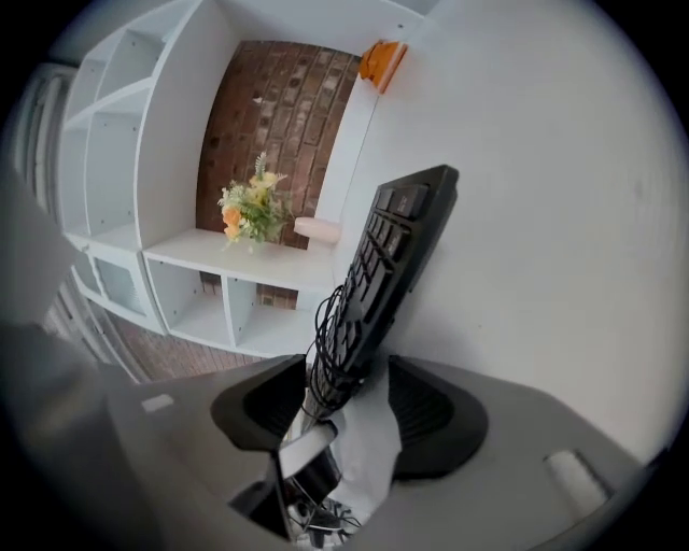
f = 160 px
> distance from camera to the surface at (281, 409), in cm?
6.7
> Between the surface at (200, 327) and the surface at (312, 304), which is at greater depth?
surface at (312, 304)
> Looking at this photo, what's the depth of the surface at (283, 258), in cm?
41.3
